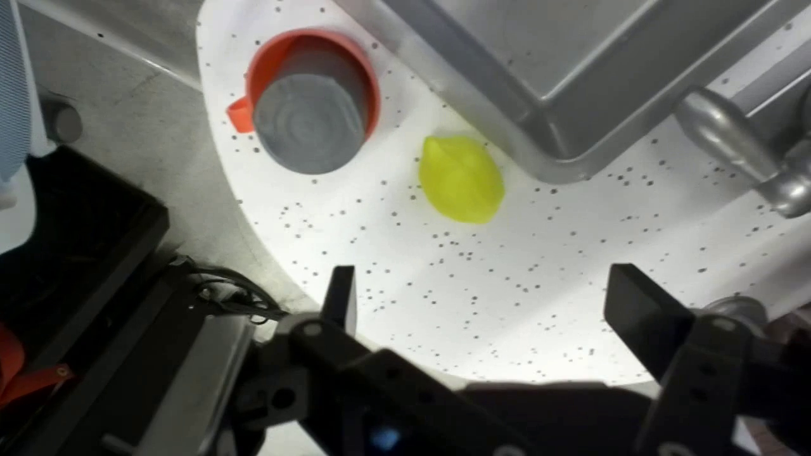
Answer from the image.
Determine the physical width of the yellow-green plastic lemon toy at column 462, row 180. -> 4.3 centimetres
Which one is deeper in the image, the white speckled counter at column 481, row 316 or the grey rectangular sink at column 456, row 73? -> the white speckled counter
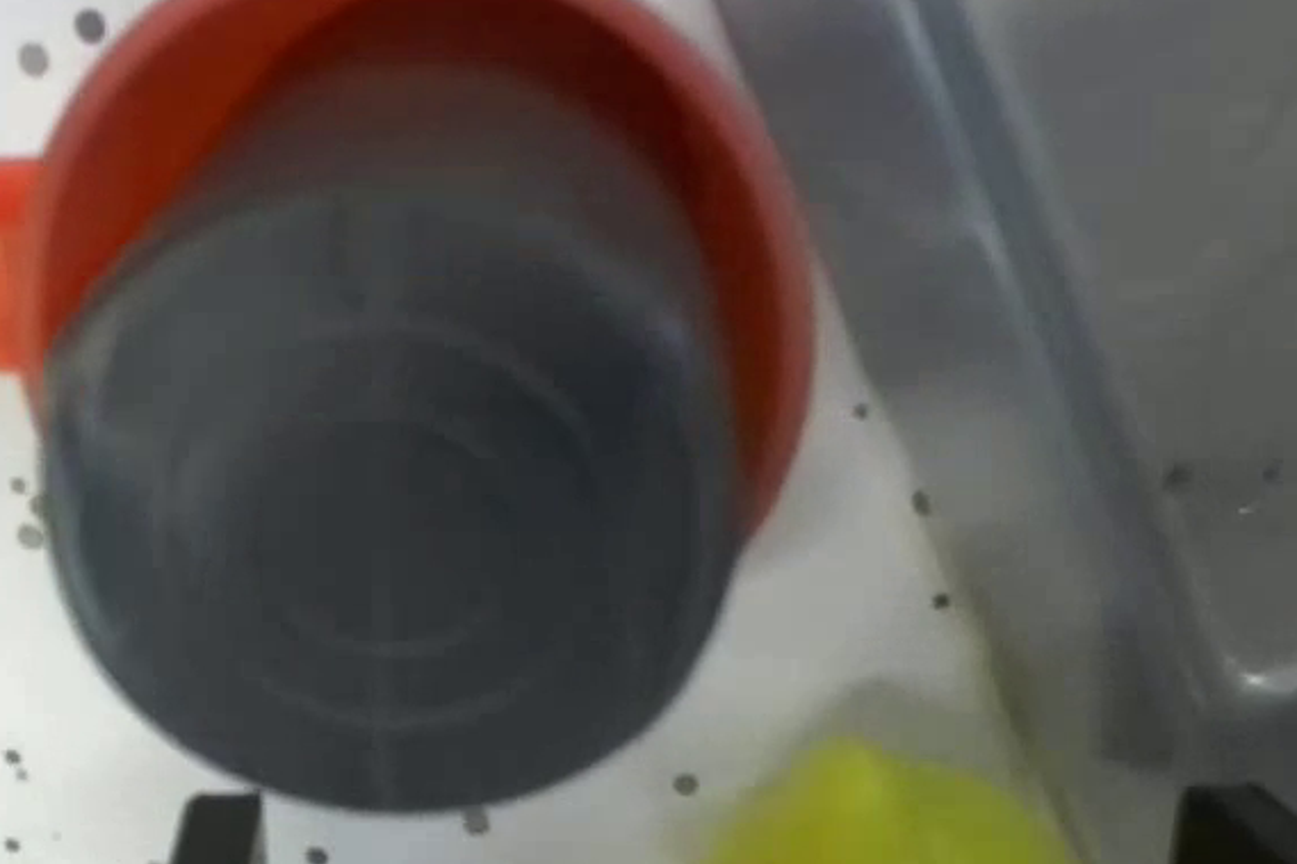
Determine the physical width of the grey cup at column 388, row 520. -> 4.0 centimetres
